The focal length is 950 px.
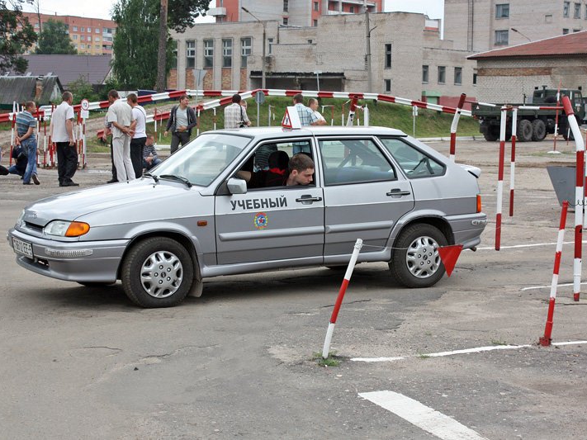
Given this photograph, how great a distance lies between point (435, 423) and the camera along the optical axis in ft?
17.7

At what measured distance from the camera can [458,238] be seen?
9.77 metres

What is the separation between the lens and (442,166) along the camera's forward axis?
986 cm

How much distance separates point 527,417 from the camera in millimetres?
5562

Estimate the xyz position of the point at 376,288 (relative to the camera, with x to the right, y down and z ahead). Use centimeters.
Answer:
(84, 70, 966)

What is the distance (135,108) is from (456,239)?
9.70 meters

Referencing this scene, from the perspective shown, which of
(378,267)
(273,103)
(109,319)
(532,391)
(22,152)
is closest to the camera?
(532,391)

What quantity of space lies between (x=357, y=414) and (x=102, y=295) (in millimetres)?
4153

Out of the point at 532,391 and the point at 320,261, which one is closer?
the point at 532,391

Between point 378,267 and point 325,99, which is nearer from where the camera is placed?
point 378,267

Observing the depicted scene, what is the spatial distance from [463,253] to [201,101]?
40.8 meters

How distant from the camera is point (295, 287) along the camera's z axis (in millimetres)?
9719

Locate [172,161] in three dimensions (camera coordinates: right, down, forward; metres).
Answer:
(-1.21, -0.58, 9.47)

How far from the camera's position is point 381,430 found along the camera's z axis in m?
5.29

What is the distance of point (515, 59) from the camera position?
6400 centimetres

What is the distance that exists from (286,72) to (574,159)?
1944 inches

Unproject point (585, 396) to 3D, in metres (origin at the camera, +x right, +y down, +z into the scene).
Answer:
(1.85, 1.12, 6.00)

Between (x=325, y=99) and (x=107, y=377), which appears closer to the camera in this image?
(x=107, y=377)

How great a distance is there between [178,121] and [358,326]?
42.5 feet

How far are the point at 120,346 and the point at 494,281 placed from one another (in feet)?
15.0

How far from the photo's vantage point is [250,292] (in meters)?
9.40

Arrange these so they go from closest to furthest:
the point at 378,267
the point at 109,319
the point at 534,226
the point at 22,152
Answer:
the point at 109,319 → the point at 378,267 → the point at 534,226 → the point at 22,152

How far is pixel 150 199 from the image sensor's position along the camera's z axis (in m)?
8.48
